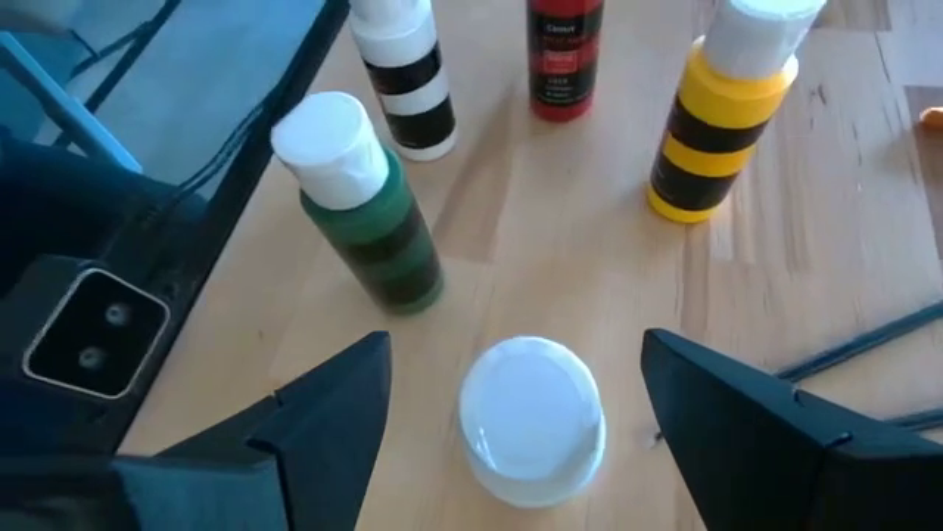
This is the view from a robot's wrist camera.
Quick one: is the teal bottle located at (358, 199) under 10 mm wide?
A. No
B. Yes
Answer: A. No
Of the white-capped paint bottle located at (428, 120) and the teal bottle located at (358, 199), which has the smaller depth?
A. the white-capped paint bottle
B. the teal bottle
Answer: B. the teal bottle
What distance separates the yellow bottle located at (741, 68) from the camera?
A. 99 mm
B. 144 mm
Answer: B. 144 mm
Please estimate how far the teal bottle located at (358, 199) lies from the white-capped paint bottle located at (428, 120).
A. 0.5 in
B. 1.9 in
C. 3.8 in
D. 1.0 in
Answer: C. 3.8 in
